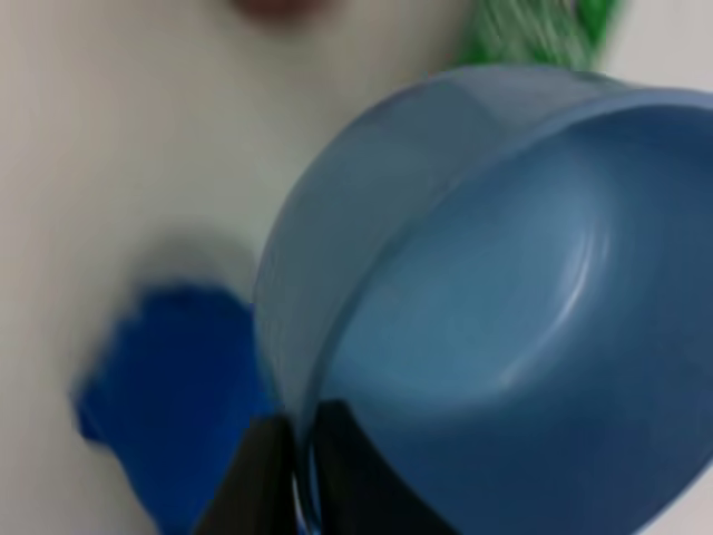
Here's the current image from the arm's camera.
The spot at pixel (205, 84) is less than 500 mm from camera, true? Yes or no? Yes.
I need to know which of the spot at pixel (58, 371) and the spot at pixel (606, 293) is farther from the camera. The spot at pixel (58, 371).
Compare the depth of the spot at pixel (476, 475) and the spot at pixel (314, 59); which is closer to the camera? The spot at pixel (476, 475).
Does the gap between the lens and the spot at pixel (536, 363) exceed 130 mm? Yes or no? Yes.
